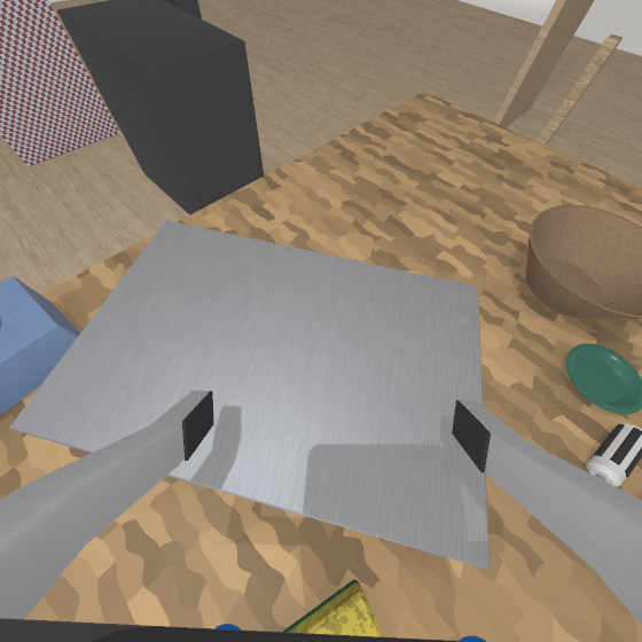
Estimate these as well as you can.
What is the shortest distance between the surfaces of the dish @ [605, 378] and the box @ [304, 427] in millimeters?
98
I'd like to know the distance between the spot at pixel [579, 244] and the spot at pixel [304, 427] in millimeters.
334
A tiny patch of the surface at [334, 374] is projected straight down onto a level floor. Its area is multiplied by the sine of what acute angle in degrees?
90
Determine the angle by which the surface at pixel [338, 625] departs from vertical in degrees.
90
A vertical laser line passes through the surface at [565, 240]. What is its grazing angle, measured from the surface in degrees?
31
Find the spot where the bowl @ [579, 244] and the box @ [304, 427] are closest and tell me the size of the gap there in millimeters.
78
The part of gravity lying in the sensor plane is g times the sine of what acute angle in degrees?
29
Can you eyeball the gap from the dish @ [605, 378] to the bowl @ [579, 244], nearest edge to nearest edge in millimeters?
23
